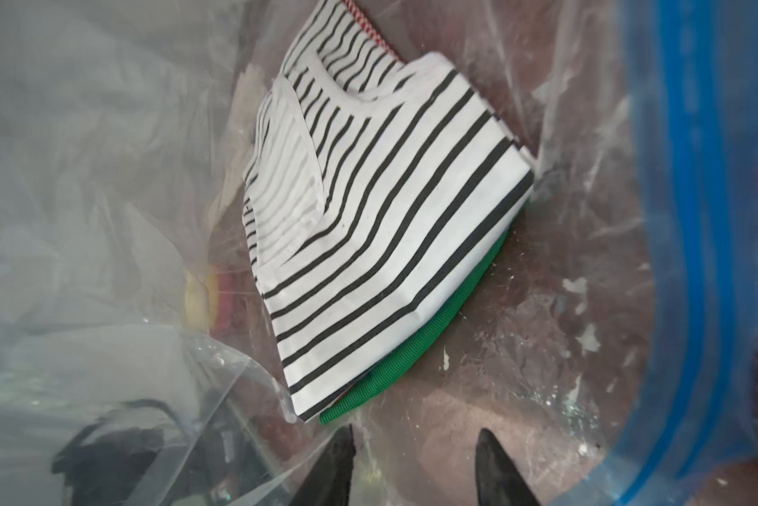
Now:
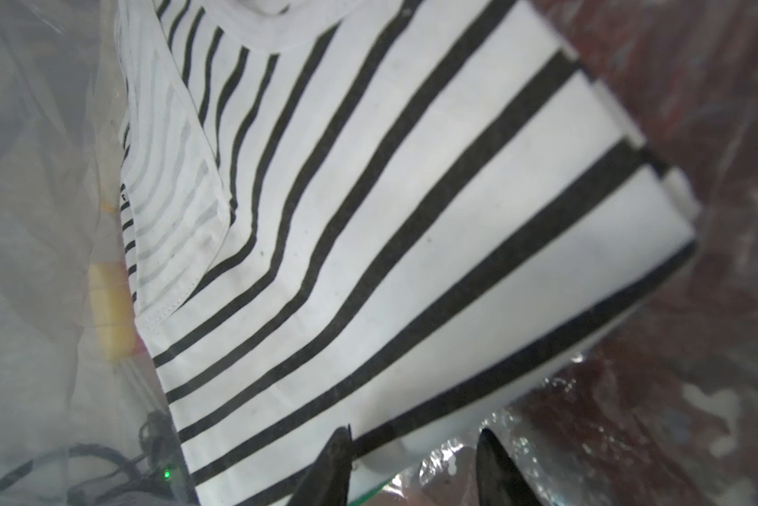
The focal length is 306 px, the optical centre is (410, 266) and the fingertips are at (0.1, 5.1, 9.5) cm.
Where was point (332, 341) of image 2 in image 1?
[382, 265]
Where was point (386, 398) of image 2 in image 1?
[409, 288]
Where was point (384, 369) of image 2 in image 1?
[410, 272]
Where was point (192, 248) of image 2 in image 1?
[298, 227]
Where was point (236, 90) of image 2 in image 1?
[344, 136]
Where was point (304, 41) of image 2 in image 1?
[385, 111]
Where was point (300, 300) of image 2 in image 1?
[365, 247]
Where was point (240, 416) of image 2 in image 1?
[320, 319]
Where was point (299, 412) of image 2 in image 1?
[358, 310]
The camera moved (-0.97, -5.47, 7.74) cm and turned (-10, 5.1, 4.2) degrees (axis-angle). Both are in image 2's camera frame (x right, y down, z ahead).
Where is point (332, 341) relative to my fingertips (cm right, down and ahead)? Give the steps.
Same point in image 1: (382, 265)
Lens distortion: small
Corrected for the turn = (382, 265) rotated by (10, -5.1, -4.2) degrees = (352, 214)
Parallax in y = 214 − 341 = -127 px
Pixels from centre = 214 − 266 = -52 px
Depth = (focal length × move down − pixels from centre × move ahead) / parallax = (306 × (-5.47) − (-52) × 7.74) / (-127) = (-1673.82 − (-402.48)) / (-127) = -1271.34 / (-127) = 10.0 cm
Right of the camera ≈ -2.5 cm
Down from the camera ≈ 2.3 cm
From the fingertips = (right, down, depth) − fingertips = (-2.5, 2.3, 10.0) − (0.1, 5.1, 9.5) = (-2.6, -2.8, 0.5) cm
If I closed now, would that point be between the fingertips? no
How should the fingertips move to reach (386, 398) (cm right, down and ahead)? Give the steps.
Same point in image 1: (409, 288)
Lens distortion: small
Corrected for the turn = (409, 288) rotated by (10, -5.1, -4.2) degrees = (381, 235)
Parallax in y = 235 − 398 = -163 px
Pixels from centre = 235 − 266 = -31 px
Depth = (focal length × move down − pixels from centre × move ahead) / parallax = (306 × (-5.47) − (-31) × 7.74) / (-163) = (-1673.82 − (-239.94)) / (-163) = -1433.88 / (-163) = 8.8 cm
Right of the camera ≈ -0.7 cm
Down from the camera ≈ 3.5 cm
From the fingertips = (right, down, depth) − fingertips = (-0.7, 3.5, 8.8) − (0.1, 5.1, 9.5) = (-0.8, -1.6, -0.7) cm
If I closed now, would that point be between the fingertips? maybe
